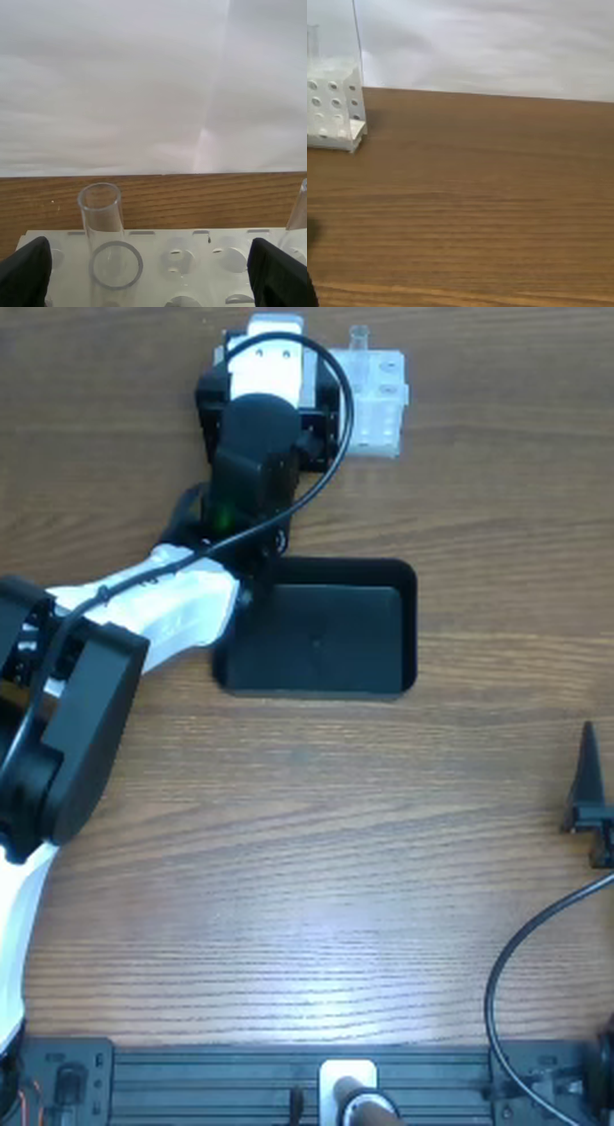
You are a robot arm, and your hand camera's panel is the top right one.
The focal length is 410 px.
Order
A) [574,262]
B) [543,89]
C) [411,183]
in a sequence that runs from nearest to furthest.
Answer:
1. [574,262]
2. [411,183]
3. [543,89]

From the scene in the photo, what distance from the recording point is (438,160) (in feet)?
1.544

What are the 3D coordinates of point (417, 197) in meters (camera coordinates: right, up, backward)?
(-0.042, -0.045, -0.411)

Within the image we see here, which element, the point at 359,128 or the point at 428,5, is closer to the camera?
the point at 359,128

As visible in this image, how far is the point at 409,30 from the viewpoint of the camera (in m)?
0.605

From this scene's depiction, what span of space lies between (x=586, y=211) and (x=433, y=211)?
0.496ft

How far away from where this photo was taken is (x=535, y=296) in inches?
11.90

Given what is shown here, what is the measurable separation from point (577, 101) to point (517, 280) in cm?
38.4

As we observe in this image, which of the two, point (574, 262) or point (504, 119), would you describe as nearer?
point (574, 262)

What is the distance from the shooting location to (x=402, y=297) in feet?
0.999

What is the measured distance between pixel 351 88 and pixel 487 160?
6.71 inches

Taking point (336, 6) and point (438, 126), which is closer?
point (438, 126)

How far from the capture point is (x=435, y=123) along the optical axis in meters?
0.550

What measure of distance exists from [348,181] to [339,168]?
0.095ft

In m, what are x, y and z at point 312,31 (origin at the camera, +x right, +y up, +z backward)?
(-0.159, 0.133, -0.466)

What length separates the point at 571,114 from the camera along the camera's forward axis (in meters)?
0.584

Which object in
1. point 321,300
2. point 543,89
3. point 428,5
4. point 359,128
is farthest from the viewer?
point 543,89

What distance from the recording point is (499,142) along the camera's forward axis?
509 mm

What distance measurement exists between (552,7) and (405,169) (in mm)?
311

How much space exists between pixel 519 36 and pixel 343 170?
31.5 cm

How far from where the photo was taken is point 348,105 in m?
0.473

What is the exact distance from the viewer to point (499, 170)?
453mm

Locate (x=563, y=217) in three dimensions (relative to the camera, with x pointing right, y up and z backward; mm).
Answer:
(102, -63, -384)
